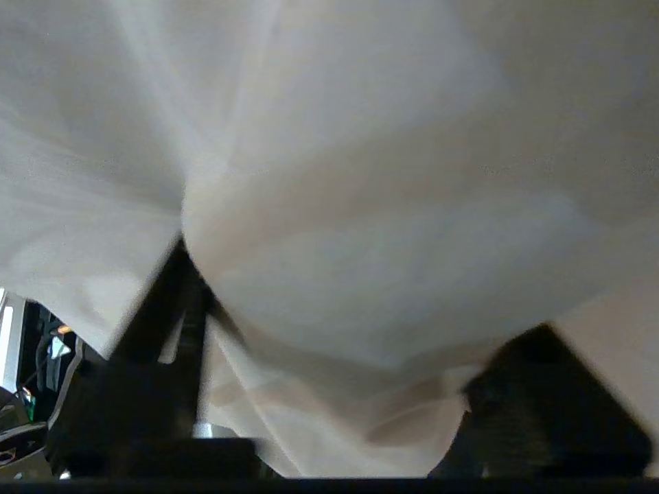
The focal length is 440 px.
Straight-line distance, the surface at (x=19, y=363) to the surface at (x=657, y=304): 850mm.
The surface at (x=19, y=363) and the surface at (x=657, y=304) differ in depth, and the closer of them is the surface at (x=657, y=304).
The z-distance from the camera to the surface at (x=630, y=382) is 155mm.
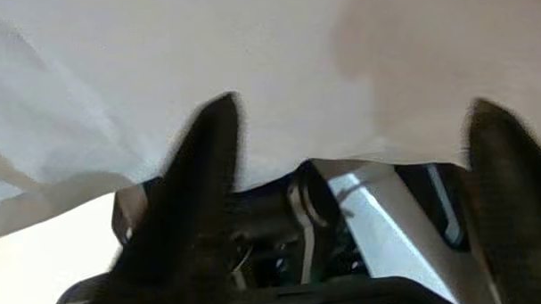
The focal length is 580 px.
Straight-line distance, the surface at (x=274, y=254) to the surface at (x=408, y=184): 257mm.
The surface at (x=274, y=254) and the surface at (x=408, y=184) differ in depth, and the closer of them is the surface at (x=408, y=184).
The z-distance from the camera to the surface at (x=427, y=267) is 744mm.
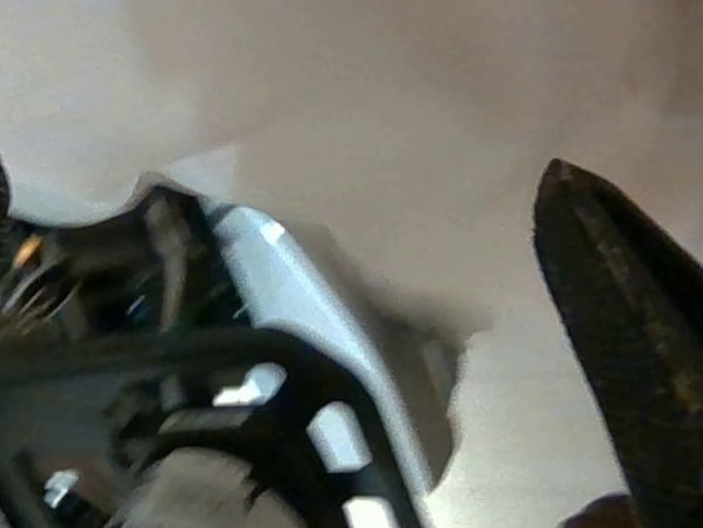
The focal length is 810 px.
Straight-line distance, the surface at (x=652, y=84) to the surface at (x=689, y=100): 17mm.
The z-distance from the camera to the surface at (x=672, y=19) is 349mm.
